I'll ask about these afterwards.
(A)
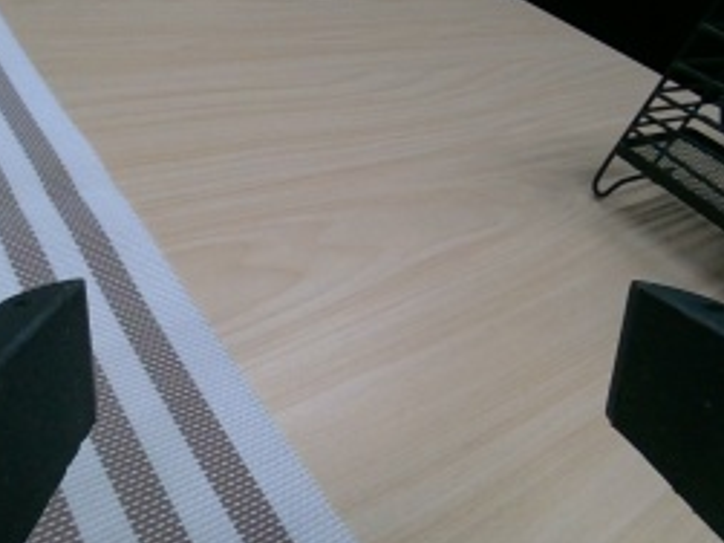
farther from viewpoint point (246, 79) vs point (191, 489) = point (246, 79)
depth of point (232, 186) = 26 centimetres
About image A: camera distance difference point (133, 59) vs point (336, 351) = 11 centimetres
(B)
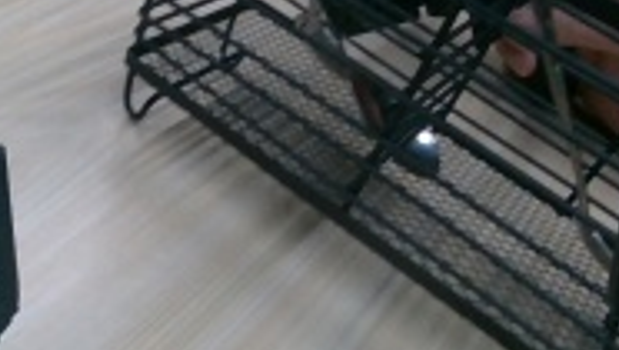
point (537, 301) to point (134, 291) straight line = 14 centimetres
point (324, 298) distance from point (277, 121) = 9 centimetres
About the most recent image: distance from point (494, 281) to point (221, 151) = 11 centimetres
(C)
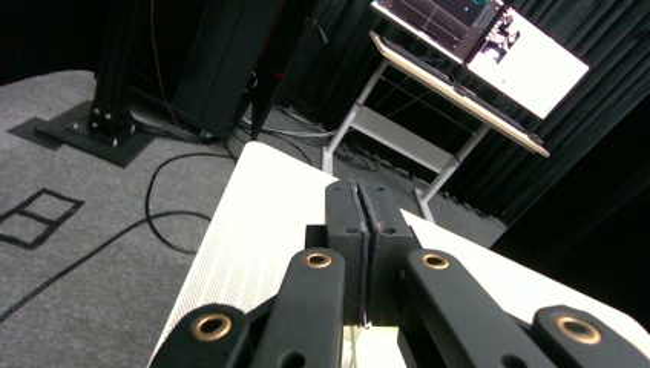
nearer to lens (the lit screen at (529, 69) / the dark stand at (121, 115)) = the dark stand
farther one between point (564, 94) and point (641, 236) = point (564, 94)
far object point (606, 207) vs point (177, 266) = point (606, 207)
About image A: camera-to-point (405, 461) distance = 19 centimetres
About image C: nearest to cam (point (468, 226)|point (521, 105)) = point (521, 105)
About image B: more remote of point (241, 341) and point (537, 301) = point (537, 301)
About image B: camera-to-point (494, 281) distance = 27 centimetres
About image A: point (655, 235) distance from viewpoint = 34 centimetres
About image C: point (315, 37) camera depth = 207 centimetres
